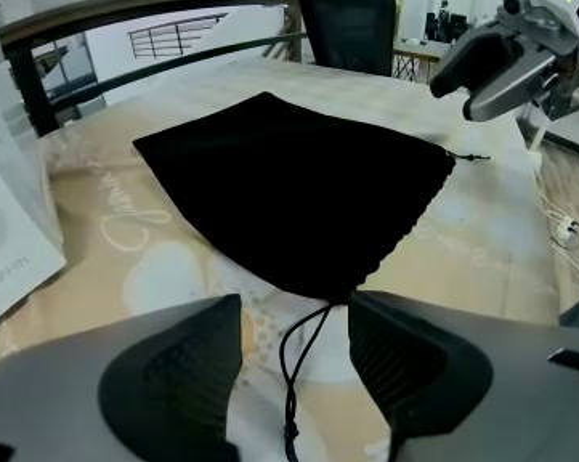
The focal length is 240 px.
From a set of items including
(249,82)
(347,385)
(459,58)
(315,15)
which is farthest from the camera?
(315,15)

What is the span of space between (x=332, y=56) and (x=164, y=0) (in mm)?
569

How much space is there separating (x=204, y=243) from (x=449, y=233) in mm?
198

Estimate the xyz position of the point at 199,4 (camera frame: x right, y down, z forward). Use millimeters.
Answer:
(-300, -711, 537)

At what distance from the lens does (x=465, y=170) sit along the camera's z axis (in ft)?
0.77

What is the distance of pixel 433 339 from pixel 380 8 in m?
0.61

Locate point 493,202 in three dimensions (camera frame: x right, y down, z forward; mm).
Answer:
(203, -19, 200)

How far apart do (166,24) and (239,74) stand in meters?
5.45

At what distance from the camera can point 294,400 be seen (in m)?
0.12

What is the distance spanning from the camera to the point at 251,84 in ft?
1.56

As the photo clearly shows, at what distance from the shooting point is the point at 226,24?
199.5 centimetres

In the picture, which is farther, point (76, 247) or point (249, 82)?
point (249, 82)

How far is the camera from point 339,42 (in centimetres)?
59.5

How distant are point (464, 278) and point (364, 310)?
0.11m

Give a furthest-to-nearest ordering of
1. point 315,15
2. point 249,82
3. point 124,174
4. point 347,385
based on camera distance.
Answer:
1. point 315,15
2. point 249,82
3. point 124,174
4. point 347,385

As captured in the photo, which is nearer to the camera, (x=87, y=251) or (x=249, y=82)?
(x=87, y=251)

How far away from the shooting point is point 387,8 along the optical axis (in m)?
0.36

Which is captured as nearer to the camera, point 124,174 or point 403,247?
point 403,247

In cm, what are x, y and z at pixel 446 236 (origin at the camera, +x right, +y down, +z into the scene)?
(12.7, 0.9, 17.9)

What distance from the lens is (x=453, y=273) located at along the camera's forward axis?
0.16 meters

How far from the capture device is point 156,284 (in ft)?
0.53

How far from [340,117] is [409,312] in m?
0.31

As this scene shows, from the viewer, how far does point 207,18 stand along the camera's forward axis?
122.31 inches
